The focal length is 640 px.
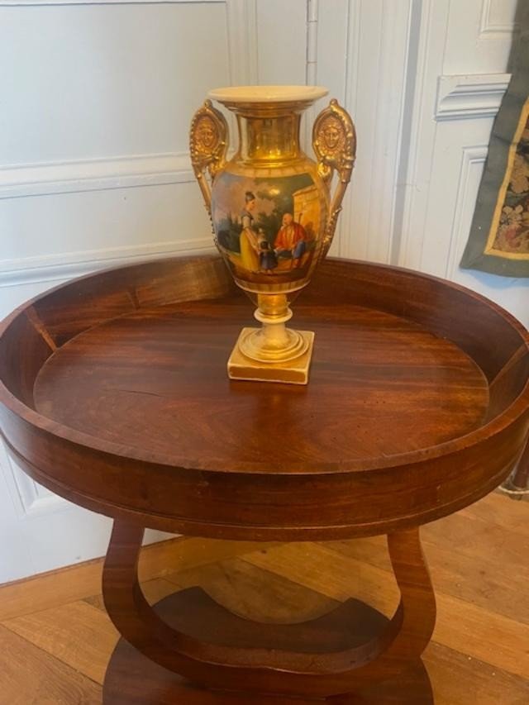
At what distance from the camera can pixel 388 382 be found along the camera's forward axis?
2.43ft

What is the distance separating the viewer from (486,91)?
1053mm

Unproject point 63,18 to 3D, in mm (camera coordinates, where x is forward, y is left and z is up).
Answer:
(878, 275, 456)

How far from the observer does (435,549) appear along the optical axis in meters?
1.25

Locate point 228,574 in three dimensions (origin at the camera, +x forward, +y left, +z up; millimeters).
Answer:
(1220, 68, -420)

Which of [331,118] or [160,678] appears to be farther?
[160,678]

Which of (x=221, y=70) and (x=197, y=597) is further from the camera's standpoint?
(x=197, y=597)

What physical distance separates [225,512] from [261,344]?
0.26 meters

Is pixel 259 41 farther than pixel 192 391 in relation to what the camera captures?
Yes

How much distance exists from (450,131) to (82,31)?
597mm

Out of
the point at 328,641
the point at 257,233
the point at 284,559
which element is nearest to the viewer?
the point at 257,233

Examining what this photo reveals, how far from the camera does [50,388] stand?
29.1 inches

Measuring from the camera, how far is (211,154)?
725 millimetres

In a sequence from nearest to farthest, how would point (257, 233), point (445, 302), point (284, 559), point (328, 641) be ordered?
point (257, 233), point (445, 302), point (328, 641), point (284, 559)

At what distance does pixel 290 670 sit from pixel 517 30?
40.8 inches

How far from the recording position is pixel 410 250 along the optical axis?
3.76ft

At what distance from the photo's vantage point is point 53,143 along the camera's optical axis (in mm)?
938

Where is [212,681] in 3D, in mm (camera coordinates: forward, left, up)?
(928, 75, -475)

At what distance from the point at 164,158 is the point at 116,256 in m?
0.17

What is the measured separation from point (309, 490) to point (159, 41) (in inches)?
27.6

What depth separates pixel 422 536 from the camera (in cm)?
129

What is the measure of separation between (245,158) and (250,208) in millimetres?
61

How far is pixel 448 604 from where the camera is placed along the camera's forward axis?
1143 millimetres
